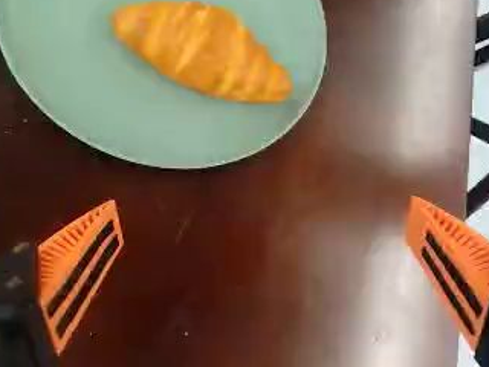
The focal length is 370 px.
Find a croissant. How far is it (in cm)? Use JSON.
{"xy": [204, 49], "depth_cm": 26.3}
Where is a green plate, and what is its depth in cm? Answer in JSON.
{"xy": [66, 72], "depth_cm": 25.8}
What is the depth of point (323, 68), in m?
0.319
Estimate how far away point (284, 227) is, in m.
0.294
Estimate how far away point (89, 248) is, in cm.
15.0
